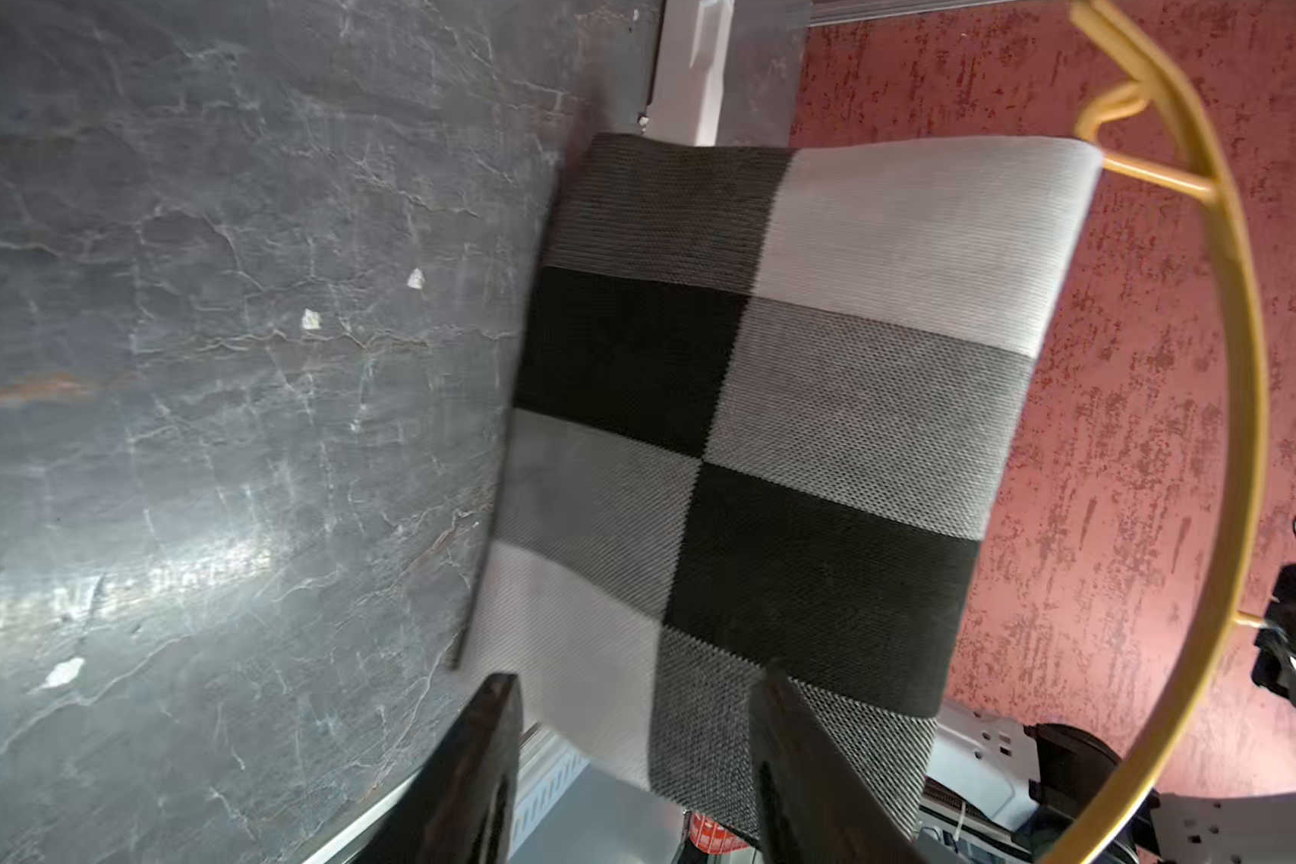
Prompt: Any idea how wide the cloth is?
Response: 8.9 in

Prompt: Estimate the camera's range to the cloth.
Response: 8.9 in

